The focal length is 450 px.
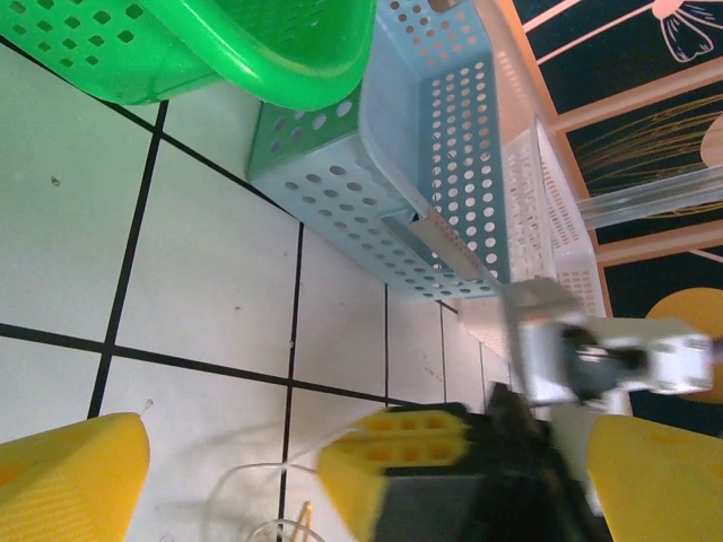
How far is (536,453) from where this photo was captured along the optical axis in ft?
0.575

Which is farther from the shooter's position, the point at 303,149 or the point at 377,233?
the point at 377,233

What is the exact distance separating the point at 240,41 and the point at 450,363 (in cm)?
35.9

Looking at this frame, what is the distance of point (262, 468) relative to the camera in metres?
0.215

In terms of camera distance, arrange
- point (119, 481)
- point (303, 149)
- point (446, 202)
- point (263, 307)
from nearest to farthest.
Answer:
point (119, 481) → point (303, 149) → point (263, 307) → point (446, 202)

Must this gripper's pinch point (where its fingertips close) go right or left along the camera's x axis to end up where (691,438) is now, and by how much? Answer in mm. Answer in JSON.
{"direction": "right", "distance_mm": 57}

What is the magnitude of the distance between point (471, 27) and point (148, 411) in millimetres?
439

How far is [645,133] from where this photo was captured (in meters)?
0.643

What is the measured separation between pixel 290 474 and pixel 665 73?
622 millimetres

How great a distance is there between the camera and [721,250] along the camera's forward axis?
0.701 m

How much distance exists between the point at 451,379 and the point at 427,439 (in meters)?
0.241

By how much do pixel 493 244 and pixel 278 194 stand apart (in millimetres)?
192

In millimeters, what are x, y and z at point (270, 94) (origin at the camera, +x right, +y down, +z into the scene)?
(-26, -52, 129)

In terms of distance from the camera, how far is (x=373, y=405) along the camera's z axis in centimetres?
30.3

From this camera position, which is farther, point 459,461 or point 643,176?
point 643,176

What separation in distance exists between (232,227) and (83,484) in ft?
0.549

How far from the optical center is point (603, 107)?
597 mm

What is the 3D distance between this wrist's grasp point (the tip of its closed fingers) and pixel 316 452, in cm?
17.0

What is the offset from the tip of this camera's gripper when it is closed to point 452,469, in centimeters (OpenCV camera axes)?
(3.3, 3.9, 7.2)

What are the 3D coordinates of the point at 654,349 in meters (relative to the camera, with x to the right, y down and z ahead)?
(0.098, 0.025, 0.147)

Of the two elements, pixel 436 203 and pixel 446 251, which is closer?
pixel 446 251

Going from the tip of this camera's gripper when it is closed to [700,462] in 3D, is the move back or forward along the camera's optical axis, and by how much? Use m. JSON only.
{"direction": "back", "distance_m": 0.024}

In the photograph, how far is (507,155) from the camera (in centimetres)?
47.4

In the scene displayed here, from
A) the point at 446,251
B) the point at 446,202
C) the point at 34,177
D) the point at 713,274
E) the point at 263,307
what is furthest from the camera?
the point at 713,274

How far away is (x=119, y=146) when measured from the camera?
0.611ft

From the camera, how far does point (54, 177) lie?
163mm

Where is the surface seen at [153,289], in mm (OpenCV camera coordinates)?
(-86, 7, 186)
